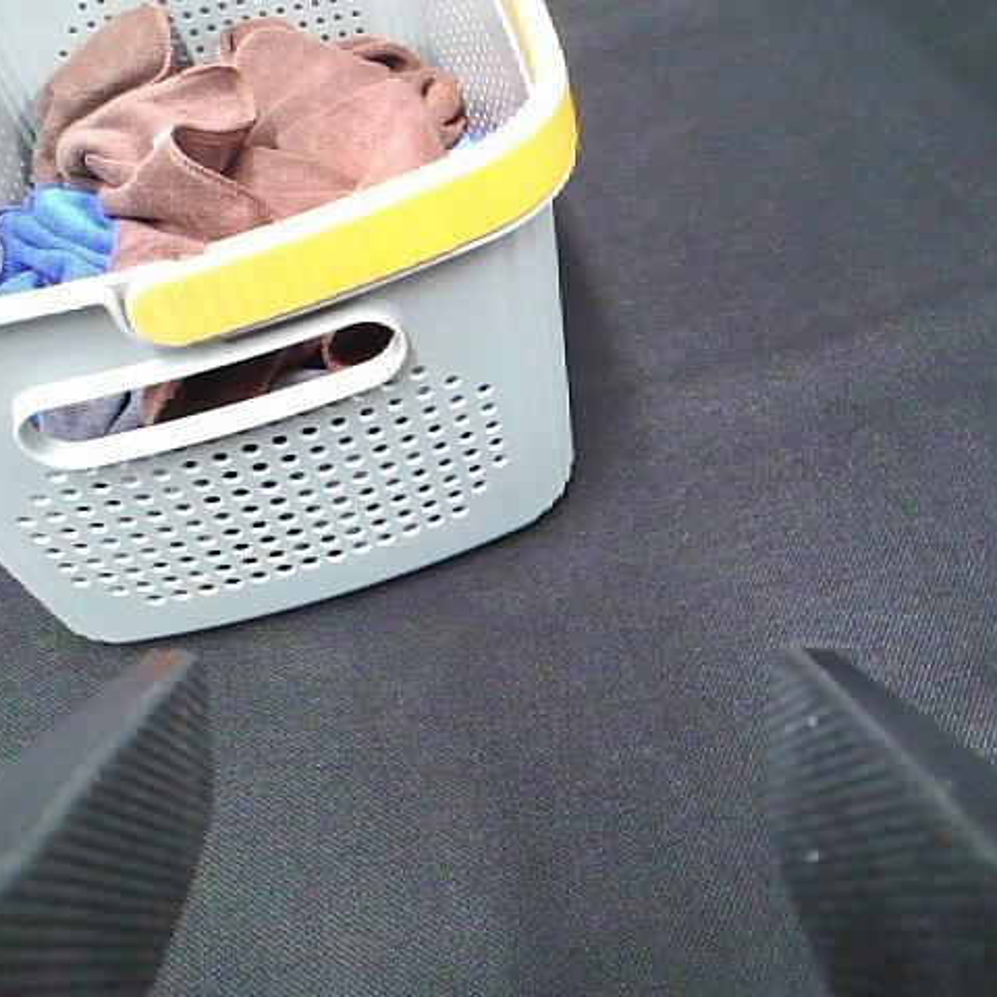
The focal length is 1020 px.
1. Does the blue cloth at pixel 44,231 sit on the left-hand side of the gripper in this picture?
yes
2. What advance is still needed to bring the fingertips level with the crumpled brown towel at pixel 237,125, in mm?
397 mm
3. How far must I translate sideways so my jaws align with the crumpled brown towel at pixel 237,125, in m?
left by 0.107 m
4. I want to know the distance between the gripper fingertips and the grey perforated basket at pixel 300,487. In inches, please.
10.1 in
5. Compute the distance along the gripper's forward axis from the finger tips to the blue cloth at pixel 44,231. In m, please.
0.390 m
